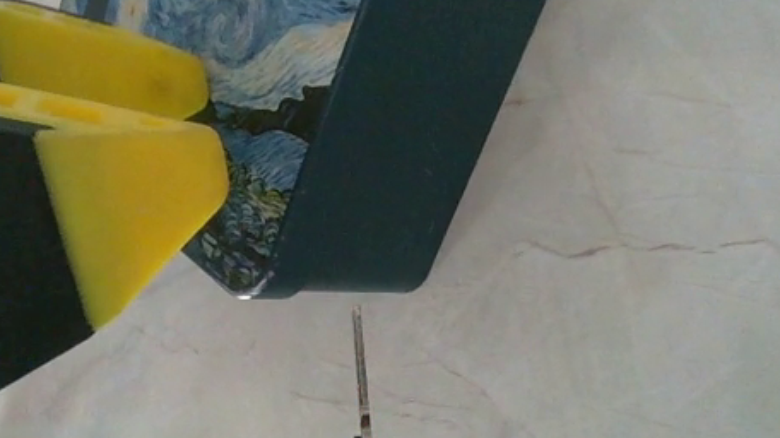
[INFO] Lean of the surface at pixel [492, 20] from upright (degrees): 1°
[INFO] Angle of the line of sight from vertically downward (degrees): 40°
